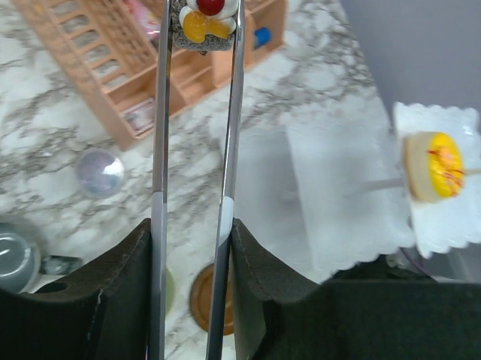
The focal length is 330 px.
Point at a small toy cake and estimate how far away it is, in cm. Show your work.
Pixel: (434, 163)
Edges: (427, 132), (441, 198)
Span in the image = √((441 − 427)² + (198 − 132)²) = 67 px
True span ≈ 6.1 cm
Depth = focal length × true span / span in the image = 330 × 6.1 / 67 = 30.0 cm
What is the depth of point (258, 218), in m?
0.532
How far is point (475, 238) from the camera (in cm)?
33.8
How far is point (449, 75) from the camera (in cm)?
61.7
